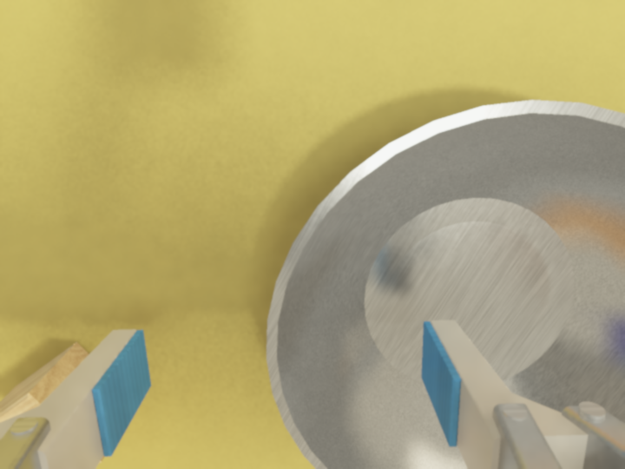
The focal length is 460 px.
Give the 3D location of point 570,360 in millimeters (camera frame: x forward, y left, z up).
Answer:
(168, -94, -46)

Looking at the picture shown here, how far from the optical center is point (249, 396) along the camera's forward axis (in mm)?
183

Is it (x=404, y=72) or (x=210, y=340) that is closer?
(x=404, y=72)

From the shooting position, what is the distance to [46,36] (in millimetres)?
145

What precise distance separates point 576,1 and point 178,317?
16.9 cm

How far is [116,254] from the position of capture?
166 millimetres

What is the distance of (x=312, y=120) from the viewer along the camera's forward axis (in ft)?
0.499

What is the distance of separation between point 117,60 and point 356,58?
0.248 feet

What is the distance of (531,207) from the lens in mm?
155

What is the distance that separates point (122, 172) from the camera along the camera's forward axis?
0.516ft

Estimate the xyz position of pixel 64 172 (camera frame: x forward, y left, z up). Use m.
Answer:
(0.157, 0.084, 0.021)

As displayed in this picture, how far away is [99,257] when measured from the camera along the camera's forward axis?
0.546 feet

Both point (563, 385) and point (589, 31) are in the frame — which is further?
point (563, 385)

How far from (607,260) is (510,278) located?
0.100 ft

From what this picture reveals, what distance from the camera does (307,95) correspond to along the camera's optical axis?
0.492 ft

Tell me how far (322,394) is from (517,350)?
76 millimetres

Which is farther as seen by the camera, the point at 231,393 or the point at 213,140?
the point at 231,393
